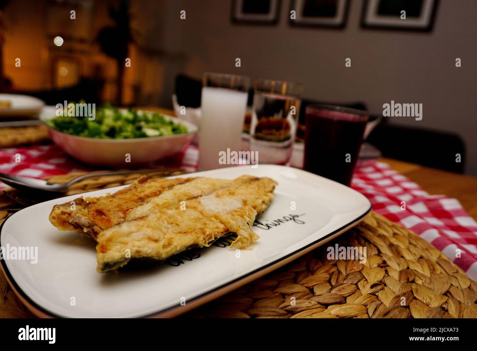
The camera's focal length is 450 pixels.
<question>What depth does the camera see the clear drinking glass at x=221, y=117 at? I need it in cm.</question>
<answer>64 cm</answer>
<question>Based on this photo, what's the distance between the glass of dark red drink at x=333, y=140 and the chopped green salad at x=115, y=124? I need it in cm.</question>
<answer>30 cm</answer>
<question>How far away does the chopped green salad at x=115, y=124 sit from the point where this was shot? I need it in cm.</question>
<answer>63 cm</answer>
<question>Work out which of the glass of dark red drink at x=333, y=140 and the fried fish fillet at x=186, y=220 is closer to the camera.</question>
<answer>the fried fish fillet</answer>
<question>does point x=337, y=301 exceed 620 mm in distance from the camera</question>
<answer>no</answer>
